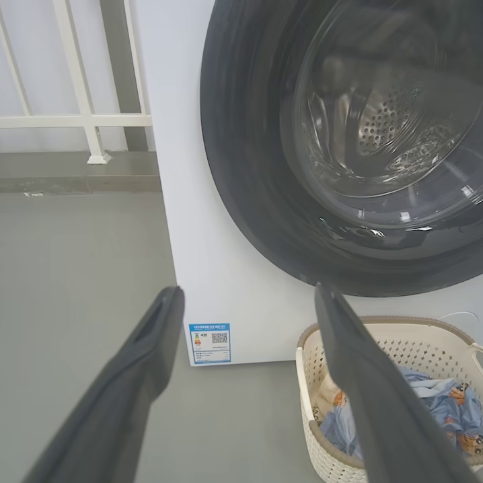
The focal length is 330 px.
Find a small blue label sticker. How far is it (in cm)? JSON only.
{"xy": [209, 335], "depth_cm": 53.4}
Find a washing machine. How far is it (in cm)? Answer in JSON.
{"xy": [391, 135], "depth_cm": 42.7}
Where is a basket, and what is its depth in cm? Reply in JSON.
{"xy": [424, 345], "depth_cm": 55.2}
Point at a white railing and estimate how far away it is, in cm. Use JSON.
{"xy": [87, 120], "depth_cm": 95.4}
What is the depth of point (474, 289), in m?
0.541
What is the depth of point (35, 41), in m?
0.851
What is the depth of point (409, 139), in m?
0.431
